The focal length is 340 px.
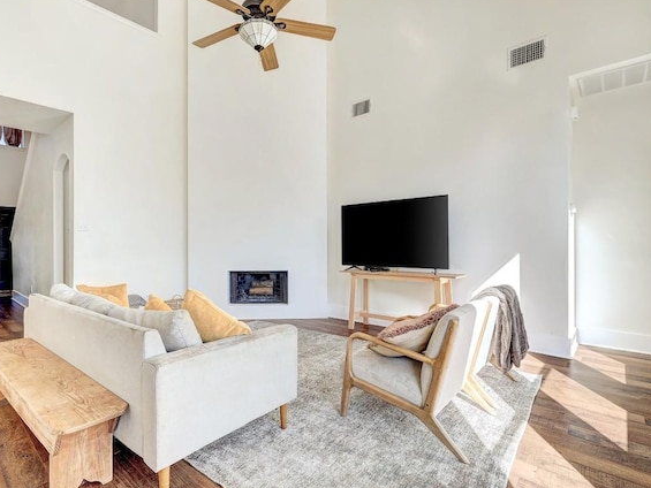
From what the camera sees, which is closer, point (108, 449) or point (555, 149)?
point (108, 449)

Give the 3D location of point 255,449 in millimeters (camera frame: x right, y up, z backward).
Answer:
(-397, -1152, -1904)

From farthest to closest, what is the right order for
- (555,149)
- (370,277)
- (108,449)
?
1. (370,277)
2. (555,149)
3. (108,449)

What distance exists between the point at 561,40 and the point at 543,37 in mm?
184

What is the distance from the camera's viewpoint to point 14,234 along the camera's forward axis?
7.21 metres

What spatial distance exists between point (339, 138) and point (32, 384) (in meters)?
4.63

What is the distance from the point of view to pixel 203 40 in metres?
3.28

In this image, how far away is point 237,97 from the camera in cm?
531

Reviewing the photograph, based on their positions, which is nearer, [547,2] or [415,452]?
[415,452]

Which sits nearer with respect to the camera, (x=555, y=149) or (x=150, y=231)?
(x=555, y=149)

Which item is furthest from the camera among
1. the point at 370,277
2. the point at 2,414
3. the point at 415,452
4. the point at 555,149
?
the point at 370,277

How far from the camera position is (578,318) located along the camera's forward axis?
4057 mm

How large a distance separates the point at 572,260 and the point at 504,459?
2.72m

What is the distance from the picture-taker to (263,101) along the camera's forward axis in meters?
5.31

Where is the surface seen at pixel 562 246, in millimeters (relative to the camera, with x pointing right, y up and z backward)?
(2387, -29, -3526)

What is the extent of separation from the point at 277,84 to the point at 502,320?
462cm

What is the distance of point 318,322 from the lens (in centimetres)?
498

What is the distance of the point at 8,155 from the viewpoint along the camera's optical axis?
26.9ft

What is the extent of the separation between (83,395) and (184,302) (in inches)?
26.1

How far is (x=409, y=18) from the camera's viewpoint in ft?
15.0

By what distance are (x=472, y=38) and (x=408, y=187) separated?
6.10 ft

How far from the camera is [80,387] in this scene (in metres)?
1.73

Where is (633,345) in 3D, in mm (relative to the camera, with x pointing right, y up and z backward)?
(3253, -1081, -3735)
